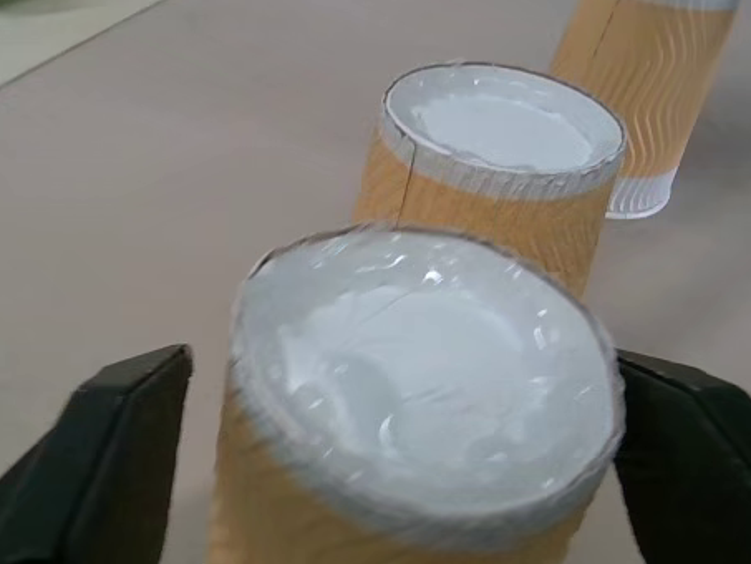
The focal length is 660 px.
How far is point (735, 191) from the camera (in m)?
0.293
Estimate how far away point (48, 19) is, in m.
0.356
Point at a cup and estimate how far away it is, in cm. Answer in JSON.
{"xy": [650, 27], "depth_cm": 22.7}
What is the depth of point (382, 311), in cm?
9.0
